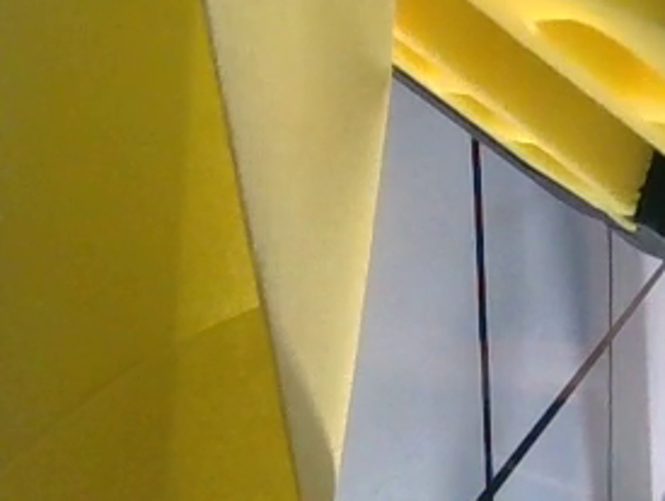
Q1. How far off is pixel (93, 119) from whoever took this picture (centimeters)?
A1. 8.8 cm.

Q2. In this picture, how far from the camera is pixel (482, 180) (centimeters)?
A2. 18.4 cm, roughly.

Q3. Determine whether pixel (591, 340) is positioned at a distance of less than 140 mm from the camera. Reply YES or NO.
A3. NO

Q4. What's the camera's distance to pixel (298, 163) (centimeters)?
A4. 8.0 cm or so.

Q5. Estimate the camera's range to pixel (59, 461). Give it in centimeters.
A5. Maybe 8.7 cm.

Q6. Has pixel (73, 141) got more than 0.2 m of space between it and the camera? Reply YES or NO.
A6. NO

